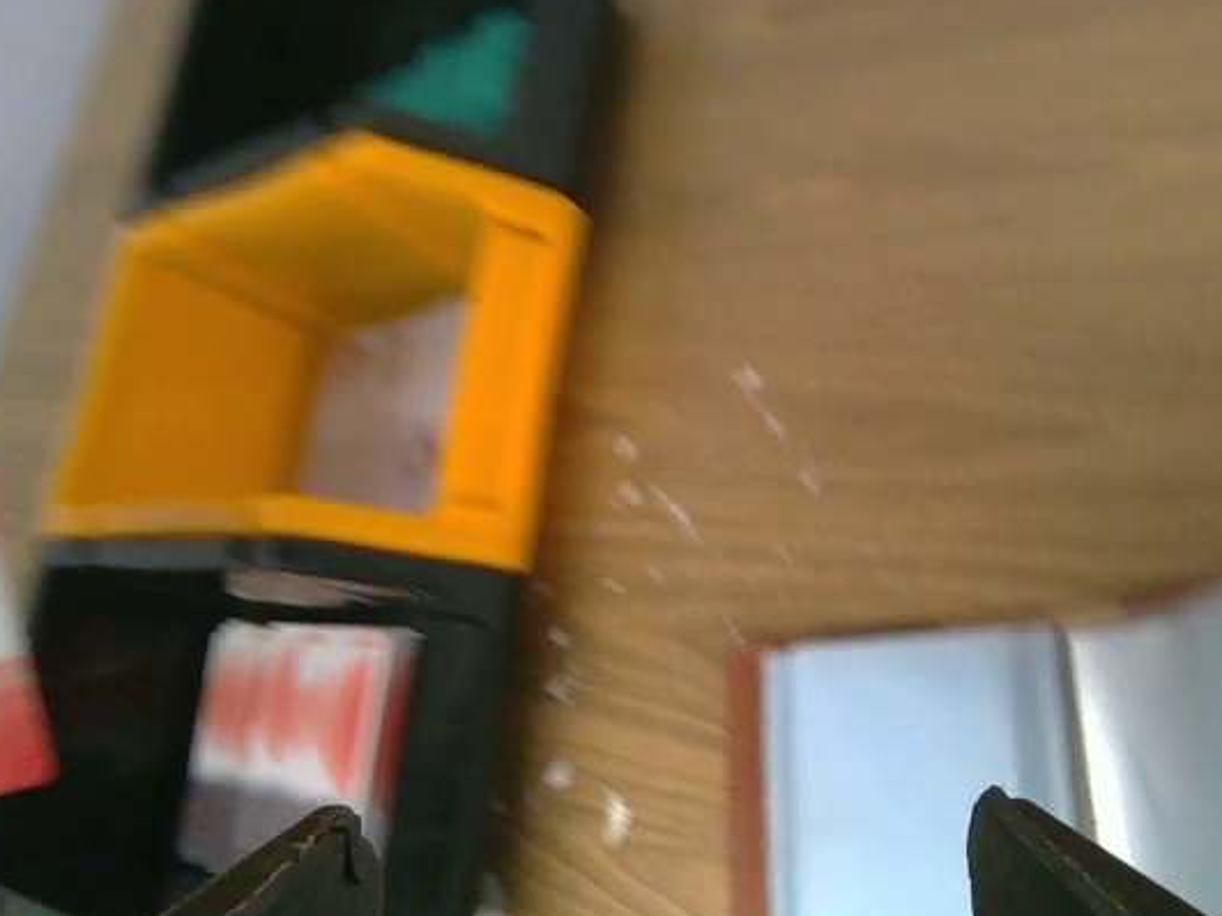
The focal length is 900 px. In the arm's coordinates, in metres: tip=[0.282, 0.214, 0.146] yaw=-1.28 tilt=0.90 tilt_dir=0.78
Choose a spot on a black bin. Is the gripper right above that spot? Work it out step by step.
Black bin: at (72, 857)
Going straight down, the gripper lands at: (968, 837)
Offset right in the image ≈ -0.299 m
Offset up in the image ≈ -0.005 m
Image right, in the arm's axes = (cos(yaw), sin(yaw)) = (cos(-1.28), sin(-1.28)) = (0.287, -0.958)
Image up, in the arm's axes = (-sin(yaw), cos(yaw)) = (0.958, 0.287)
Move = offset right × image right + offset up × image up = -0.299 × (0.287, -0.958) + (-0.005) × (0.958, 0.287) = (-0.091, 0.285) m
Goal = tip + move = (0.282, 0.214) + (-0.091, 0.285) = (0.191, 0.499) m
Length of the move = √((-0.091)² + 0.285²) = 0.299 m
Lined up (within 0.02 m)? 0.299 ≥ 0.02, so no
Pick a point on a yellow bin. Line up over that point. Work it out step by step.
Yellow bin: at (240, 286)
Going straight down, the gripper lands at: (968, 837)
Offset right in the image ≈ -0.242 m
Offset up in the image ≈ 0.203 m
Image right, in the arm's axes = (cos(yaw), sin(yaw)) = (cos(-1.28), sin(-1.28)) = (0.287, -0.958)
Image up, in the arm's axes = (-sin(yaw), cos(yaw)) = (0.958, 0.287)
Move = offset right × image right + offset up × image up = -0.242 × (0.287, -0.958) + 0.203 × (0.958, 0.287) = (0.125, 0.290) m
Goal = tip + move = (0.282, 0.214) + (0.125, 0.290) = (0.407, 0.504) m
Length of the move = √(0.125² + 0.290²) = 0.316 m
Lined up before the move (within 0.02 m)? 0.316 ≥ 0.02, so no
